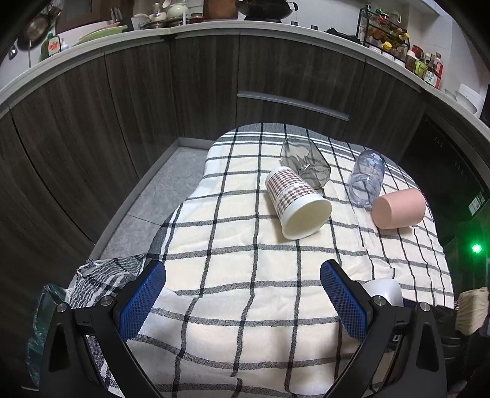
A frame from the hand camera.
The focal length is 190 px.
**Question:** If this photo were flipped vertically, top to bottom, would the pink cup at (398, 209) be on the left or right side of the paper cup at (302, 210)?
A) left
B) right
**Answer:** B

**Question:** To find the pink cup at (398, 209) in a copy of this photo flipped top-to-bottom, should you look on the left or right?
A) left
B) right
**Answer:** B

